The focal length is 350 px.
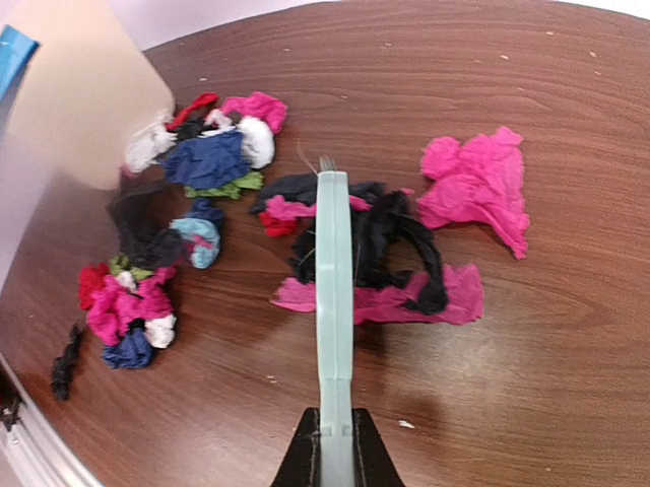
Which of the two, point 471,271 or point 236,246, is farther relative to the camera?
point 236,246

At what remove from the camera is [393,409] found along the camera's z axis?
0.204 metres

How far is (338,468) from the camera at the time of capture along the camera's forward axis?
0.227 ft

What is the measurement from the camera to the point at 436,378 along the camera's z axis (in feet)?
0.668

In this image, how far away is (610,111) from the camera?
236 mm

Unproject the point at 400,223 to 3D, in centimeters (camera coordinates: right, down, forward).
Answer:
(5.0, -1.2, 23.9)

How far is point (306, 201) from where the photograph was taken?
0.277 meters

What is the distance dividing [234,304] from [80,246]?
294 millimetres

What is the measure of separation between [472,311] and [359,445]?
0.525ft

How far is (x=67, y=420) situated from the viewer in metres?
0.279

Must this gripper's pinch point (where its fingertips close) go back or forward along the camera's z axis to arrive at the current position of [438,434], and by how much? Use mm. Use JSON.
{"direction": "forward", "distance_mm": 96}

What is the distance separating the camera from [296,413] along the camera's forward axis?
0.725 feet

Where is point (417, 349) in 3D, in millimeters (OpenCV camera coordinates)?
(58, 72, 216)

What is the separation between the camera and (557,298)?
197 millimetres

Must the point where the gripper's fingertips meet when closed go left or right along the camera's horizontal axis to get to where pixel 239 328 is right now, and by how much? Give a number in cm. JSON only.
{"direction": "left", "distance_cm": 7.4}

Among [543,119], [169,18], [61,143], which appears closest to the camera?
[543,119]

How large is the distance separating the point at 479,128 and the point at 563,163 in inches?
3.14

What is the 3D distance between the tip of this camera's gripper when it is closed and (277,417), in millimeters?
155

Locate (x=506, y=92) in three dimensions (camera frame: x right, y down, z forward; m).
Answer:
(0.170, -0.143, 0.281)

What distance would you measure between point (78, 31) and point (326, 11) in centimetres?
34.8

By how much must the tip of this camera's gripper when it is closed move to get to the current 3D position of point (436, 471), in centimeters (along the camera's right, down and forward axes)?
(6.5, 9.1, 8.5)

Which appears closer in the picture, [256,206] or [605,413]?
[605,413]

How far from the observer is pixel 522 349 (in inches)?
7.59

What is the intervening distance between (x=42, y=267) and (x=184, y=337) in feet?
1.183

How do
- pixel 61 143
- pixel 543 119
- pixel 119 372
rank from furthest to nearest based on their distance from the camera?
pixel 61 143 > pixel 119 372 > pixel 543 119

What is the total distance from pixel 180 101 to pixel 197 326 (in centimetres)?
34.7
